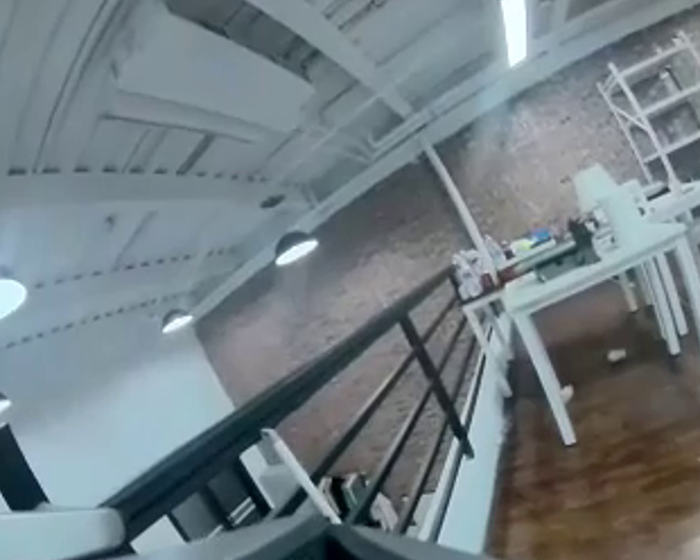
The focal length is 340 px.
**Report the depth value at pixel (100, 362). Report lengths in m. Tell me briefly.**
From the viewpoint of this photo, pixel (100, 362) is 4.57 m away.

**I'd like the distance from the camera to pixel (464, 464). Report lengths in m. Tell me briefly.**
In camera coordinates, pixel (464, 464) has a depth of 1.38 m.

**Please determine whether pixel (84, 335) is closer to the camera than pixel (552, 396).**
No.

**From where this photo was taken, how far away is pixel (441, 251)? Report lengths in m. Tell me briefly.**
From the lens, pixel (441, 251) is about 4.36 m away.

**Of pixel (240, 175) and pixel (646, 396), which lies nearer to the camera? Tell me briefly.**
Out of pixel (240, 175) and pixel (646, 396), closest to the camera is pixel (646, 396).

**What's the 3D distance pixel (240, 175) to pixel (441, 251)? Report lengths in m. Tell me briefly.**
The distance separating pixel (240, 175) and pixel (441, 251) is roughly 2.61 m.

